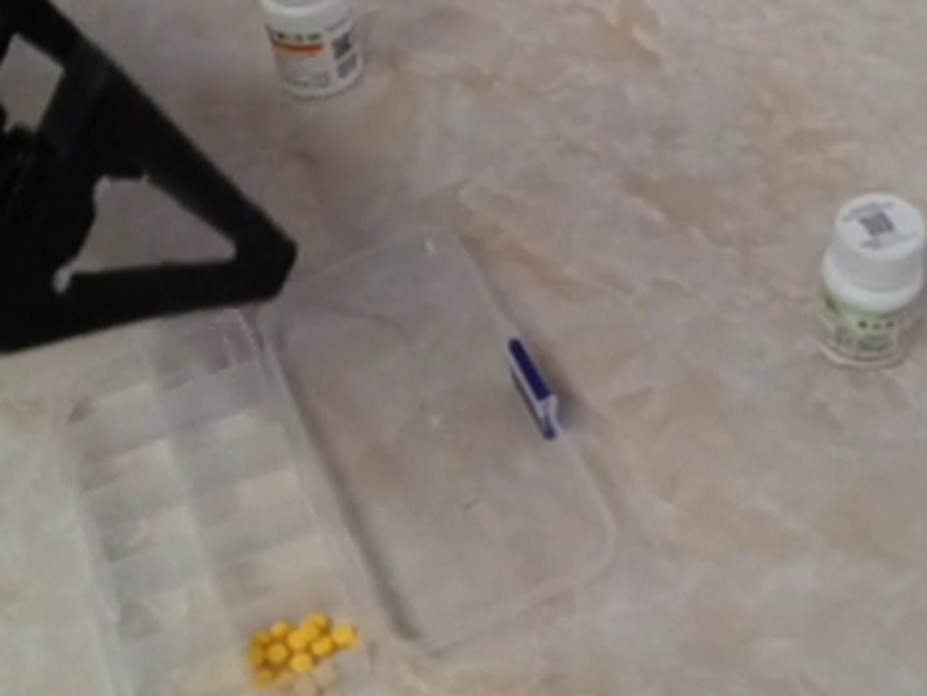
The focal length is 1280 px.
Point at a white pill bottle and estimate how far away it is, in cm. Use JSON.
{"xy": [307, 8], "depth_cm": 44.8}
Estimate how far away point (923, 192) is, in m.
0.43
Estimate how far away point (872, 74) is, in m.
0.48
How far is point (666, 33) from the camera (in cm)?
49.7
